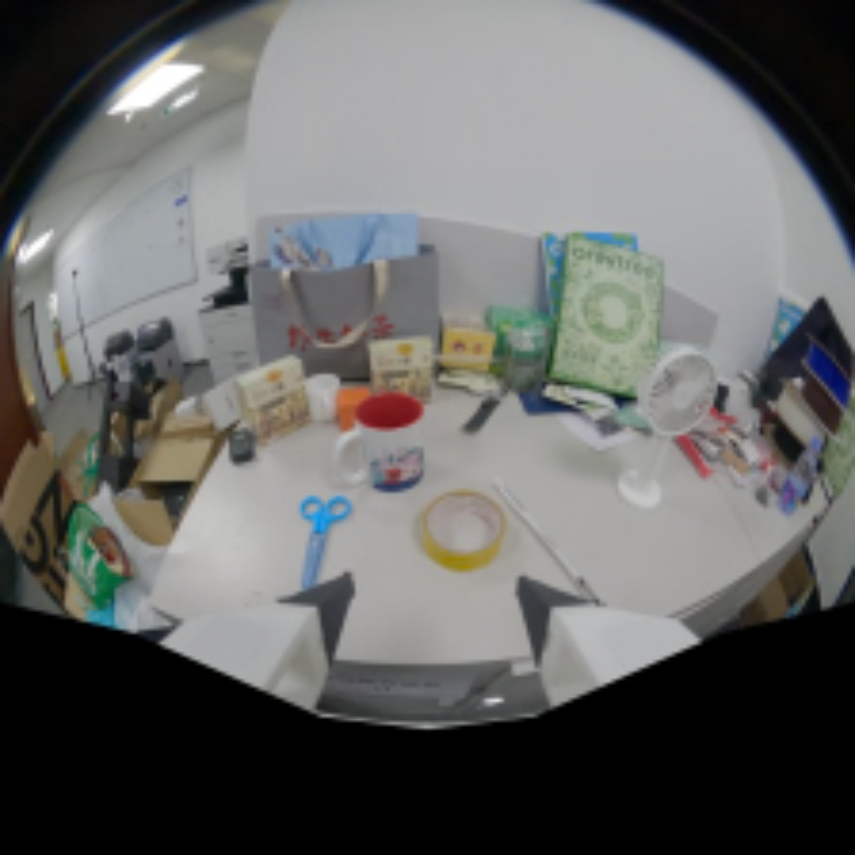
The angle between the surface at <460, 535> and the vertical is 90°.
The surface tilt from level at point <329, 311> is 84°.
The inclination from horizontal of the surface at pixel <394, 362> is 90°.
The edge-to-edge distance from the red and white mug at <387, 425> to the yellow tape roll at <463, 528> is 0.045 m.
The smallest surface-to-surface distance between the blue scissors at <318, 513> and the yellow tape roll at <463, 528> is 0.090 m.
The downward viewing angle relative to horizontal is 35°.
